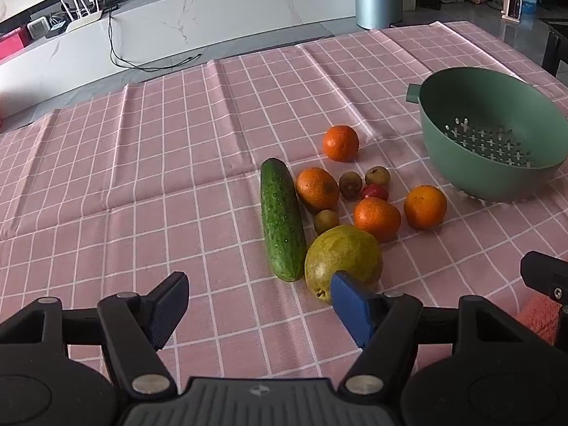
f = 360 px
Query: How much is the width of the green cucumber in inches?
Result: 1.4 inches
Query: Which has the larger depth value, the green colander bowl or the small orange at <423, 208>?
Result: the green colander bowl
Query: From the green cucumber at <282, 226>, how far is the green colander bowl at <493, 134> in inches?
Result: 13.0 inches
